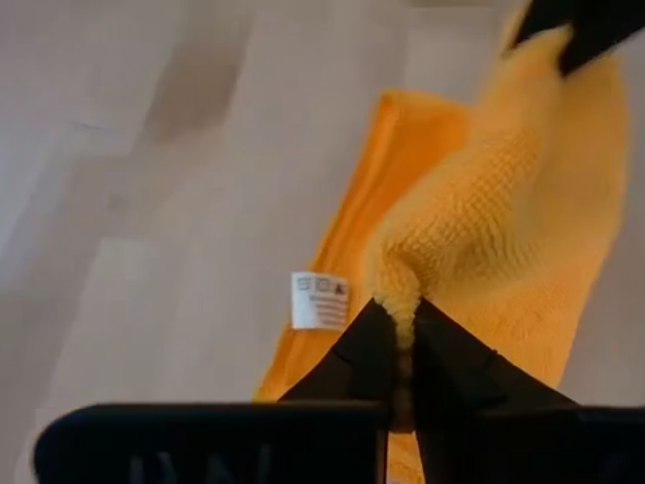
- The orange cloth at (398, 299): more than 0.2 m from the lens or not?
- No.
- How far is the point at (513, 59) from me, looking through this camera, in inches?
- About 4.7 in.
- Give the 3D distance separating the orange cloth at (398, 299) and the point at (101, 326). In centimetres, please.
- Roughly 15.7 cm.
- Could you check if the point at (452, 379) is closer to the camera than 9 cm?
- Yes.
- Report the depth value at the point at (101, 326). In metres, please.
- Around 0.202 m.
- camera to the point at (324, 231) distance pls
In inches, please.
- It's roughly 7.9 in from the lens.
